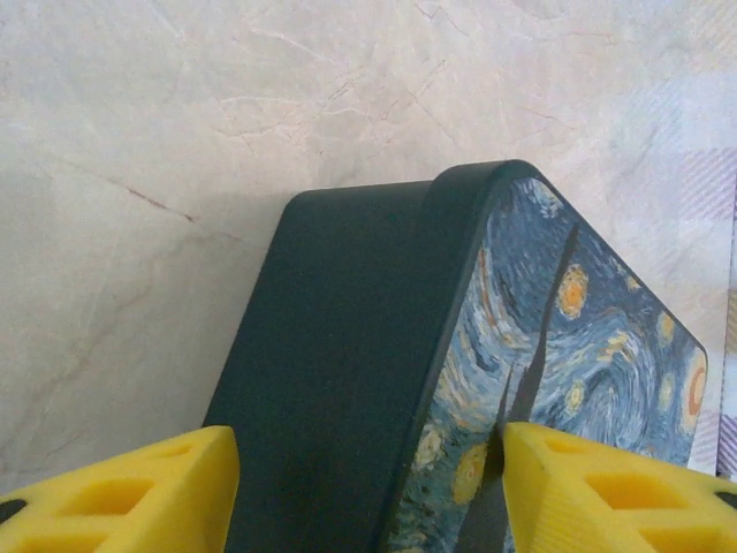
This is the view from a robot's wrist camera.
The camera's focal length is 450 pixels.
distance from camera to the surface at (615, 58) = 267mm
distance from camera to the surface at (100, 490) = 69mm
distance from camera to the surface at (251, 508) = 99mm
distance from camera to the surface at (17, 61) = 94mm
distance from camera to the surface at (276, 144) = 134mm
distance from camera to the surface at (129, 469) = 71mm
